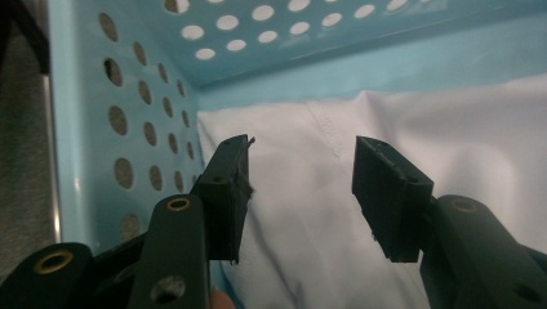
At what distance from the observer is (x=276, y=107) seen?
5.47 inches

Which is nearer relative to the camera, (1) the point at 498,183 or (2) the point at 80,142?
(2) the point at 80,142

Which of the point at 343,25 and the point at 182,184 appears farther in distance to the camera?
the point at 343,25

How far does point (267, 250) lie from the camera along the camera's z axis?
12.6 centimetres

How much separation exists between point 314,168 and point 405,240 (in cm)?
6.9

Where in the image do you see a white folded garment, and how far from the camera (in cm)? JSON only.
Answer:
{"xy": [387, 110], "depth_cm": 13.6}

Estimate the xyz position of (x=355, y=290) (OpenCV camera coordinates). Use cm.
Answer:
(3.5, 5.9, 12.1)

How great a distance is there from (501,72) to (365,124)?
0.074 metres

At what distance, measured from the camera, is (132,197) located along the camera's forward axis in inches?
3.00

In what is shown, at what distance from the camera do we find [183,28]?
11.2 cm

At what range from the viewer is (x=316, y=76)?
5.81 inches

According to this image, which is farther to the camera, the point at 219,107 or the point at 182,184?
the point at 219,107

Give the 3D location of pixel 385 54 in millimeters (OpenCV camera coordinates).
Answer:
(58, -52, 145)

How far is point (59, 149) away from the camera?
0.062 meters

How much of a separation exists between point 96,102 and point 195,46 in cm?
6.4

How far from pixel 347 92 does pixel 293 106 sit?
0.030 metres

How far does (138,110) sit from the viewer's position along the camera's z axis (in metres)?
0.089

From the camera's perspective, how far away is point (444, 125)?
13.5 cm
